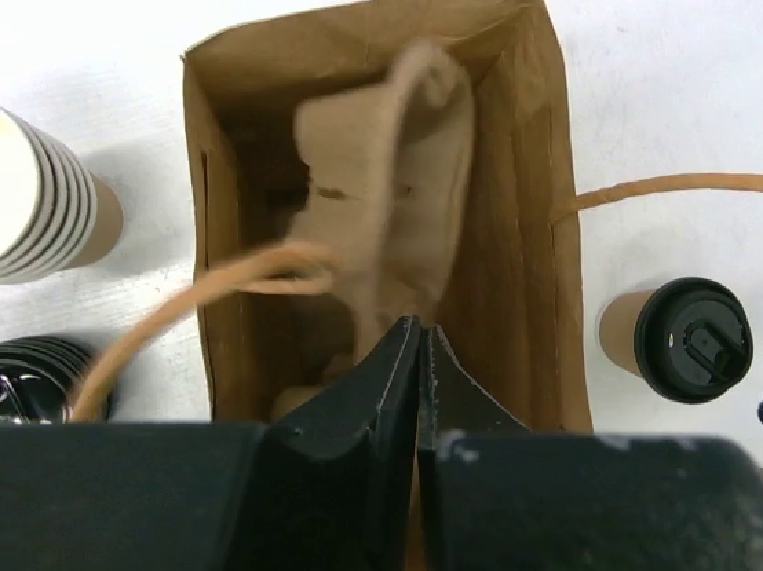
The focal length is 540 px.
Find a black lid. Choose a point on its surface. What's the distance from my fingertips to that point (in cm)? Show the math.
Where the fingertips would meet: pixel (419, 332), depth ≈ 14.9 cm
Black lid: pixel (693, 340), depth ≈ 37.2 cm
Ahead = object depth - fingertip depth = 37.2 - 14.9 = 22.3 cm
Right of the fingertips ≈ 18.1 cm
Down from the fingertips ≈ 3.1 cm
Total distance = sqrt(ahead^2 + right^2 + down^2) = sqrt(22.3^2 + 18.1^2 + 3.1^2) = 28.9 cm
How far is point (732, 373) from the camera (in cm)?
37.6
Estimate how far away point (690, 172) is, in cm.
49.2
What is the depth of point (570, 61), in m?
0.469
